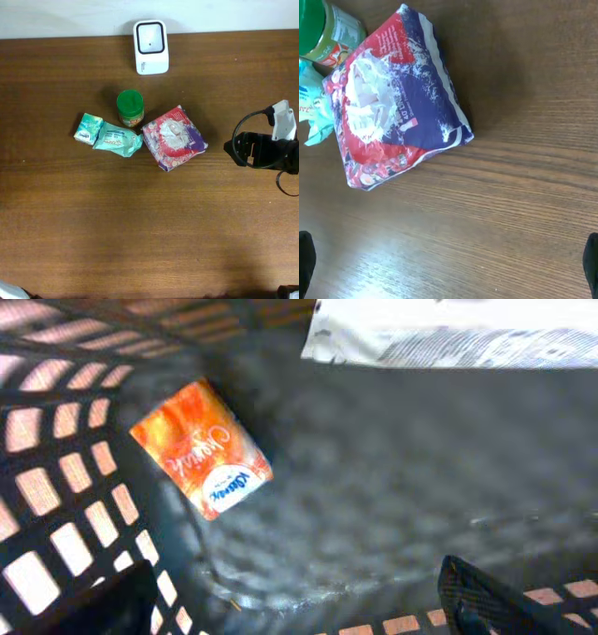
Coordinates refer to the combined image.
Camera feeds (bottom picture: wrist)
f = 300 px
**How much should the claw move across and up or down to aim at the orange tissue pack at x=200, y=449? Give it in centimetres. Answer in JSON. Positive means left and up.**
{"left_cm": 5.7, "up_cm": 0.4}

**tcp to the orange tissue pack at x=200, y=449 along the approach axis, how far
Give it in centimetres. Answer in JSON.**
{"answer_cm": 9.2}

